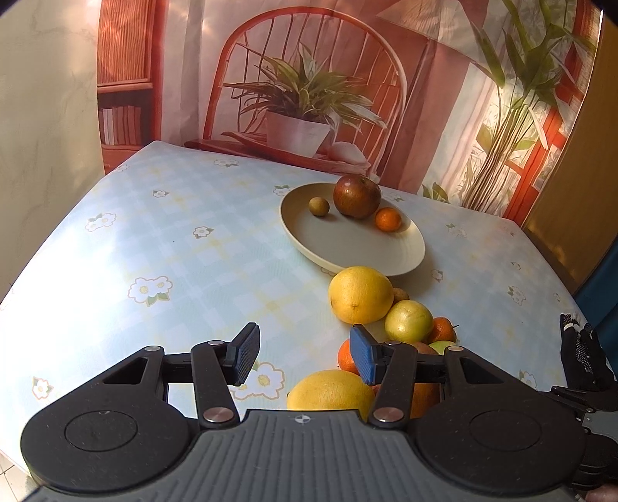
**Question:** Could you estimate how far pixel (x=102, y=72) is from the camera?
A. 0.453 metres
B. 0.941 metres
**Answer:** A. 0.453 metres

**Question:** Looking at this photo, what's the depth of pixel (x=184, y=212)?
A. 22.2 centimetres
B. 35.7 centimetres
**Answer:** B. 35.7 centimetres

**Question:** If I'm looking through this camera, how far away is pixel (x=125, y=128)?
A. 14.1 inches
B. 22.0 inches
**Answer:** B. 22.0 inches

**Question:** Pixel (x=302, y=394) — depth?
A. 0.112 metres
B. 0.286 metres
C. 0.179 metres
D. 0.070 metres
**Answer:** C. 0.179 metres

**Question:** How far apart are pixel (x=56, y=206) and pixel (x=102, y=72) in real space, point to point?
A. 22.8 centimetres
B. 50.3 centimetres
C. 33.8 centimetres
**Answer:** B. 50.3 centimetres

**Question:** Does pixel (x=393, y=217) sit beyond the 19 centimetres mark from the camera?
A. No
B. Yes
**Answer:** B. Yes

